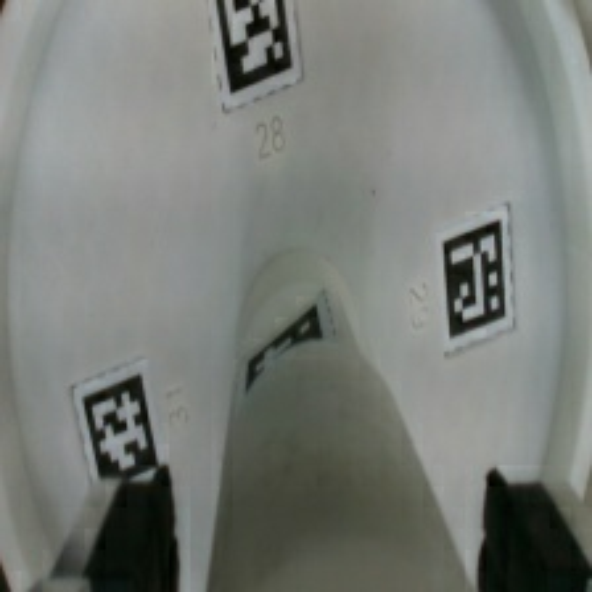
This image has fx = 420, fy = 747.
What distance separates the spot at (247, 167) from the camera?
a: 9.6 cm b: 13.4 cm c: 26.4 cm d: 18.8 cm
b

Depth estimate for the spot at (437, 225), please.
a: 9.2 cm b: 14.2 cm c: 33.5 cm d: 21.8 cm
b

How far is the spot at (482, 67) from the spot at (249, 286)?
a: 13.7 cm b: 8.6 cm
b

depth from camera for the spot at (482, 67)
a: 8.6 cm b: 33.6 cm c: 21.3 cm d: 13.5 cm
d

